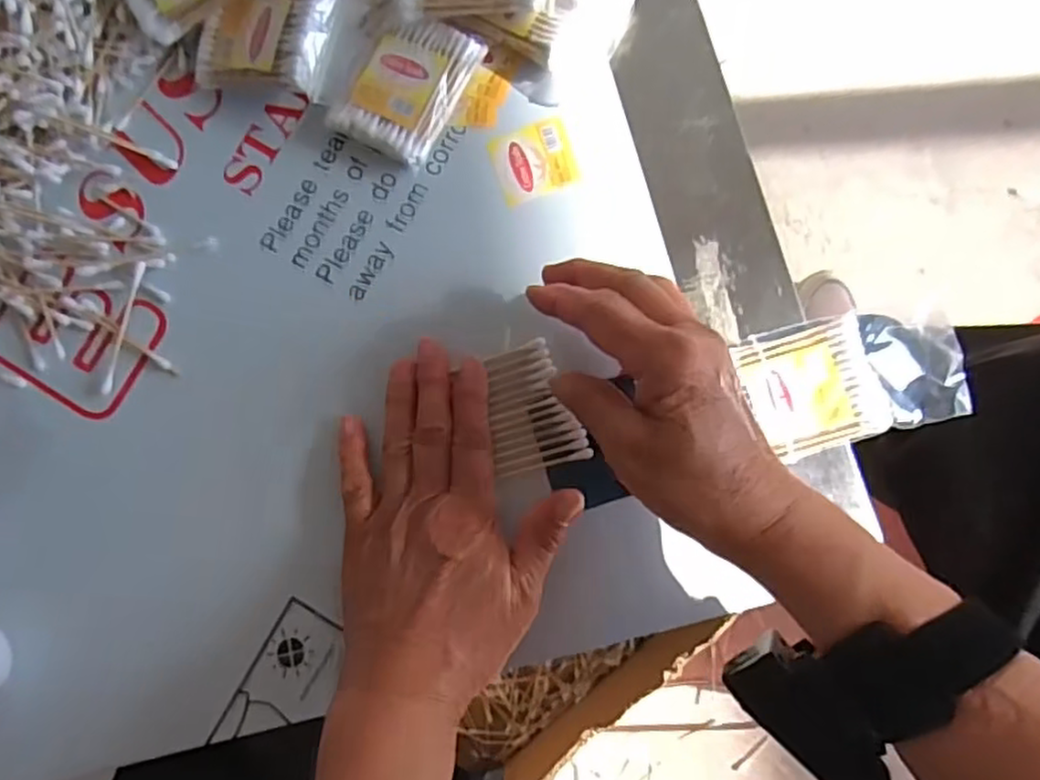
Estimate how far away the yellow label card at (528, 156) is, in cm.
37.5
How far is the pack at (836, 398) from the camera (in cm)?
34.4
